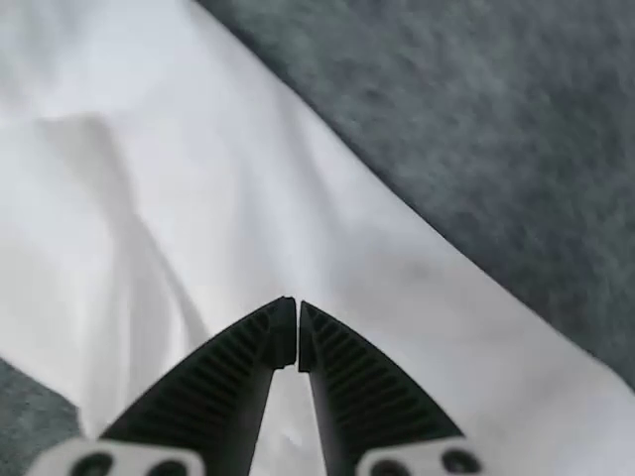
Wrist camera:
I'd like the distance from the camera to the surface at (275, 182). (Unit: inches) About 6.3 in
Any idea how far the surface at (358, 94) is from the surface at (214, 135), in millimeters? About 52 mm
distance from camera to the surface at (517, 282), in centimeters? About 17.9 cm
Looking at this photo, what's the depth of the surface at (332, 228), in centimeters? About 16.6 cm
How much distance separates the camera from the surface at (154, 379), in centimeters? About 17.4 cm
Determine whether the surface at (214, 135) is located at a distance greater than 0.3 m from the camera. No
